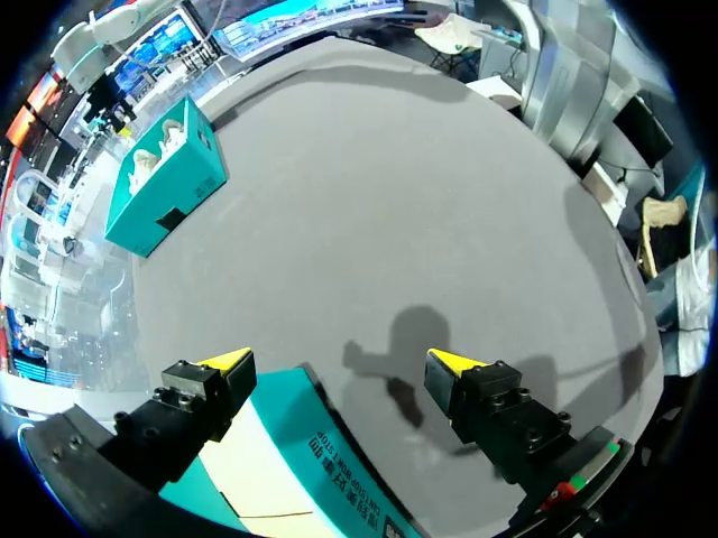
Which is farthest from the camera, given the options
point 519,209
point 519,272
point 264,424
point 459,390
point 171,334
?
point 171,334

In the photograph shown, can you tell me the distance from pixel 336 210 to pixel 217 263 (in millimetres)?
226

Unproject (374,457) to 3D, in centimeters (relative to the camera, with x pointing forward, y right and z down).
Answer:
(23.4, 2.9, 24.6)

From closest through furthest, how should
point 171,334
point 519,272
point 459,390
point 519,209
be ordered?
point 459,390 < point 519,272 < point 519,209 < point 171,334

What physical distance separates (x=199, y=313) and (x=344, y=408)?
28.7 centimetres

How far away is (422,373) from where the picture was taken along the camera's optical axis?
26.2 centimetres

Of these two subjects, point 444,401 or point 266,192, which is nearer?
point 444,401

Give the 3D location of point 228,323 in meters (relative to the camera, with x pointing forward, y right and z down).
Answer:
(0.330, -0.193, 0.086)

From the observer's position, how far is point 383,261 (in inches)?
12.42

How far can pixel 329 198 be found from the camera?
1.189ft

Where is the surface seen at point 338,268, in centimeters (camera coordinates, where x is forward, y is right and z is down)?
(32.5, -1.8, 0.0)

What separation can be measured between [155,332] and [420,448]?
519 millimetres

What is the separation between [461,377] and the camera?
0.258 feet

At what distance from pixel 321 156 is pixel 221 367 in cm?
39.8

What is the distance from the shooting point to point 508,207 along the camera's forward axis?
0.303 m

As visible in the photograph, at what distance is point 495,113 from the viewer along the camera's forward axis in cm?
36.6

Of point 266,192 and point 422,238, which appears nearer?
point 422,238

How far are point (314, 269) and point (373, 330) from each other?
116 millimetres

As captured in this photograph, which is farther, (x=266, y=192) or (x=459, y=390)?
(x=266, y=192)

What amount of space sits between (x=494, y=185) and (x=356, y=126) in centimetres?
28.1

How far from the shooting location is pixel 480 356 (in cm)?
25.3

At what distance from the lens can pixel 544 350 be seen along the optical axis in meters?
0.232

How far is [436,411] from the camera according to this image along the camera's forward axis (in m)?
0.243
